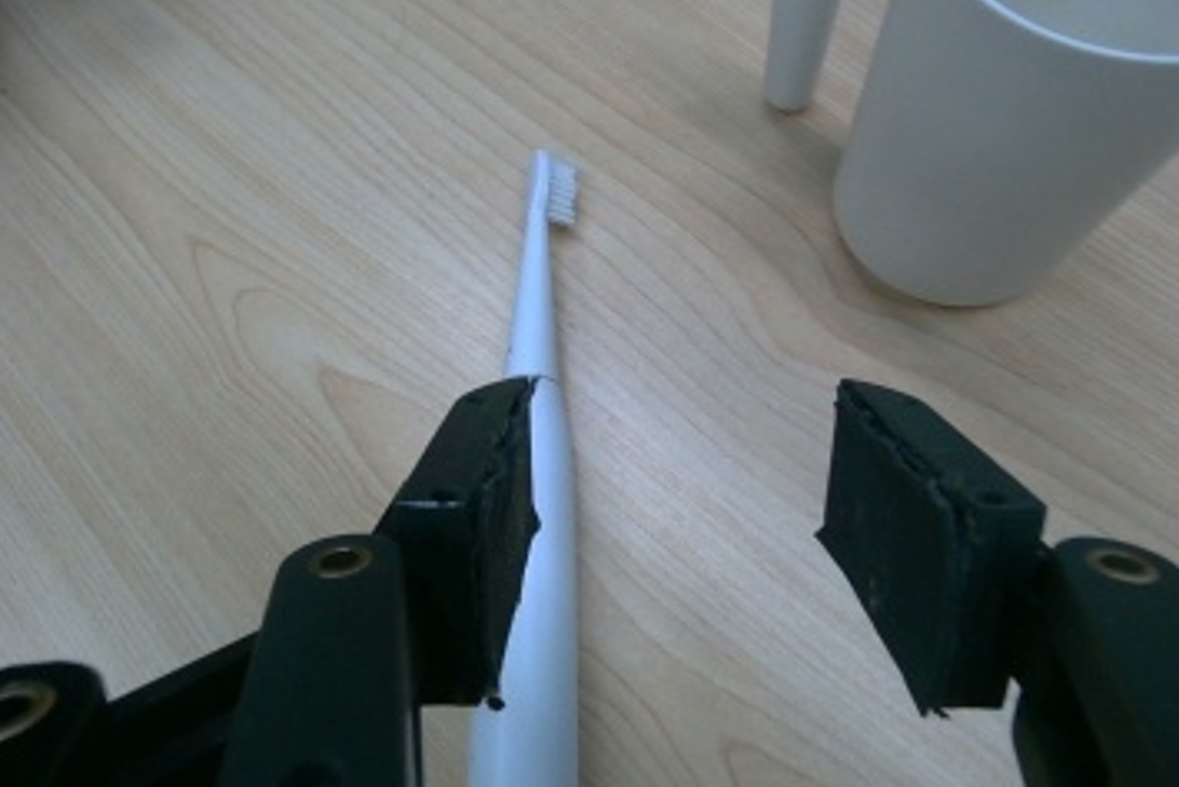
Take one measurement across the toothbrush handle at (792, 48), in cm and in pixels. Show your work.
Real size ≈ 1.7 cm
Edges: (767, 46), (824, 52)
Apparent size = √((824 − 767)² + (52 − 46)²) = 57 px
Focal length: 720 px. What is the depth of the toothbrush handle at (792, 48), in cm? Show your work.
Depth = focal length × real size ÷ apparent size = 720 × 1.7 ÷ 57 = 21.5 cm
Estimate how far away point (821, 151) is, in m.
0.236
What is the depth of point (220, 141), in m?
0.254
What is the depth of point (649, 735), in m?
0.175
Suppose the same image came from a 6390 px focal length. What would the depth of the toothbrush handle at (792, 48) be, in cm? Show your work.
Depth = focal length × real size ÷ apparent size = 6390 × 1.7 ÷ 57 = 190.6 cm
